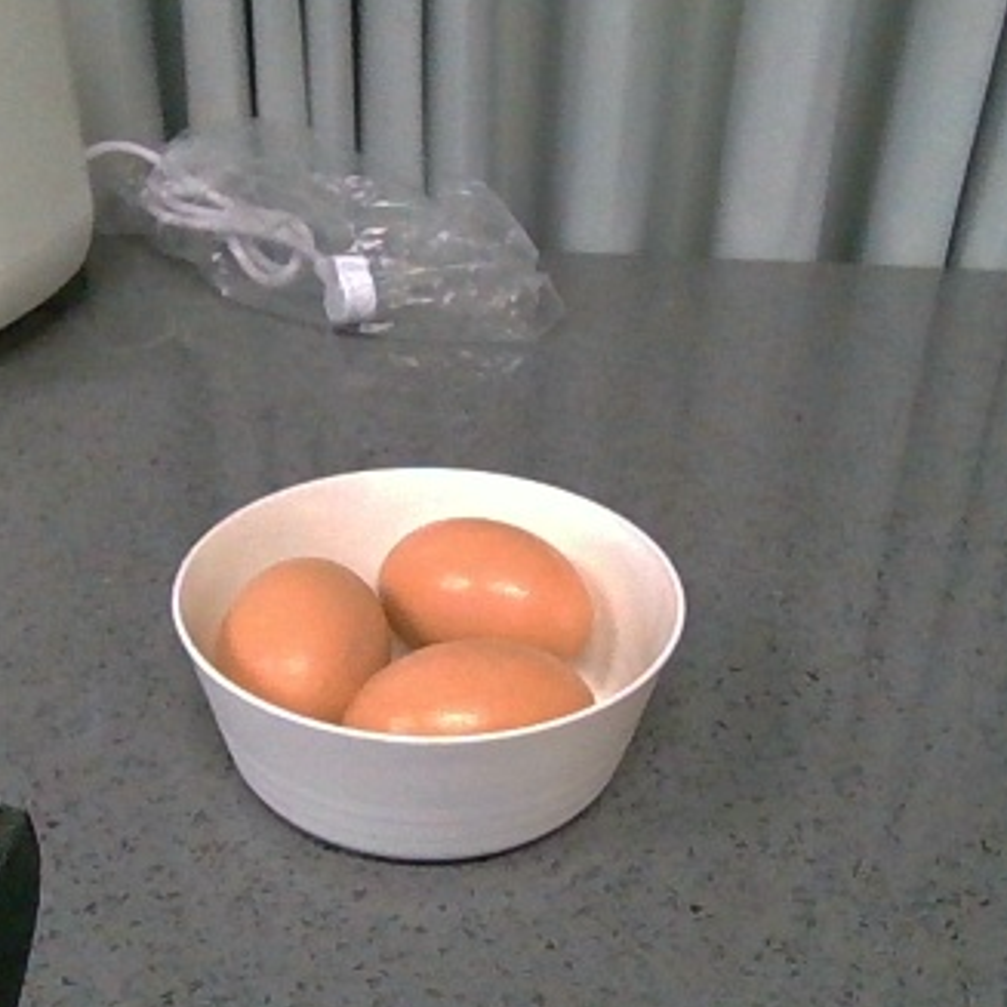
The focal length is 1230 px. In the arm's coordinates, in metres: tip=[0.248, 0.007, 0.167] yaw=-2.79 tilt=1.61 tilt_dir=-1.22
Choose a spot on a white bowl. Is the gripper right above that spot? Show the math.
White bowl: at (432, 768)
Going straight down, the gripper lands: below the picture
Offset right in the picture ≈ -0.006 m
Offset up in the picture ≈ 0.119 m
Picture right, in the arm's axes = (cos(yaw), sin(yaw)) = (cos(-2.79), sin(-2.79)) = (-0.939, -0.344)
Picture up, in the arm's axes = (-sin(yaw), cos(yaw)) = (0.344, -0.939)
Move = offset right × picture right + offset up × picture up = -0.006 × (-0.939, -0.344) + 0.119 × (0.344, -0.939) = (0.047, -0.110) m
Target = tip + move = (0.248, 0.007) + (0.047, -0.110) = (0.295, -0.103) m
Length of the move = √(0.047² + (-0.110)²) = 0.120 m
Lined up (within 0.02 m)? 0.120 ≥ 0.02, so no
